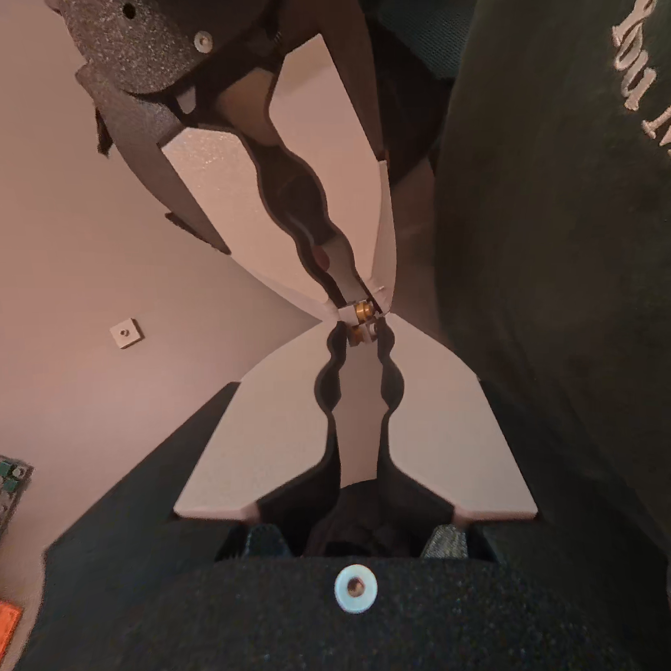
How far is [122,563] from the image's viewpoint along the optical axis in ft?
0.186

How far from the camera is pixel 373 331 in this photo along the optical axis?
0.139 metres

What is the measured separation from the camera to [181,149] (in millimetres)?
128

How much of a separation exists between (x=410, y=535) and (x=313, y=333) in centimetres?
16.0

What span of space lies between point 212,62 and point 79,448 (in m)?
0.245

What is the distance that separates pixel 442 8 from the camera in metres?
0.322

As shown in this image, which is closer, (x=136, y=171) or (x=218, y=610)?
(x=218, y=610)

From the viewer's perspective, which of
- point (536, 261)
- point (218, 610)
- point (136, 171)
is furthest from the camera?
point (536, 261)

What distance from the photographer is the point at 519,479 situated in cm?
6.5

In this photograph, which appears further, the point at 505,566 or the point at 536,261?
the point at 536,261

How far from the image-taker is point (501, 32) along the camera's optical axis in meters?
0.157

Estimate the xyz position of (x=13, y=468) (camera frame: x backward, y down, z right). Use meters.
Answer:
(-0.244, 0.088, -0.206)

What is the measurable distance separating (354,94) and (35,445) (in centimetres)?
28.8

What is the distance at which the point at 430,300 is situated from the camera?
0.247m

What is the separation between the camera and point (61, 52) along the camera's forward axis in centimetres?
29.5

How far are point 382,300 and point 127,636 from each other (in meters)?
0.118

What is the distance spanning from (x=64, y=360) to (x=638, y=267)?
0.328m

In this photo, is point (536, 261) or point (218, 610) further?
point (536, 261)

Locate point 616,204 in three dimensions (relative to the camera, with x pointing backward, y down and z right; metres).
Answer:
(-0.125, -0.049, 0.107)

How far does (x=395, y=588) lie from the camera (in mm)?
47

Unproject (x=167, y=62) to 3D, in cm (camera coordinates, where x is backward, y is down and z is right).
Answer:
(-11.7, -8.5, -5.1)

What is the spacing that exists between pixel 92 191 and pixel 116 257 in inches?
2.13

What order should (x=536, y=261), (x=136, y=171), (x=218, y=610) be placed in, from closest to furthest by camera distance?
1. (x=218, y=610)
2. (x=136, y=171)
3. (x=536, y=261)
